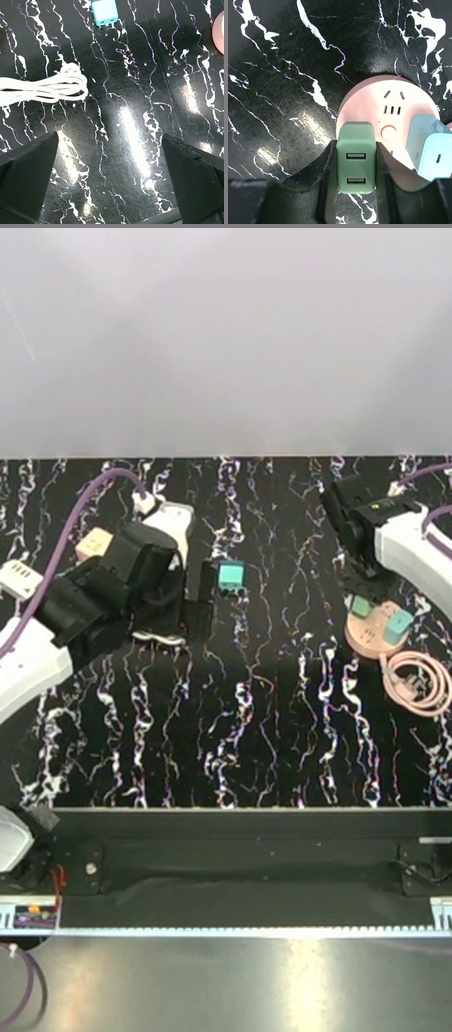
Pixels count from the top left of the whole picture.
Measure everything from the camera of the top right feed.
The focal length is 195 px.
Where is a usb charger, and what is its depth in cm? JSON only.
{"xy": [357, 166], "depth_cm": 12.4}
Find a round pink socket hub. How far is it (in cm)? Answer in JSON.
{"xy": [363, 107], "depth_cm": 17.6}
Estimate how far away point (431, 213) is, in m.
0.038
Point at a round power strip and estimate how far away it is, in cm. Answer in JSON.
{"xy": [394, 107], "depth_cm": 17.8}
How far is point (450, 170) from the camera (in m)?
0.153
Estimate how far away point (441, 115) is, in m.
0.213
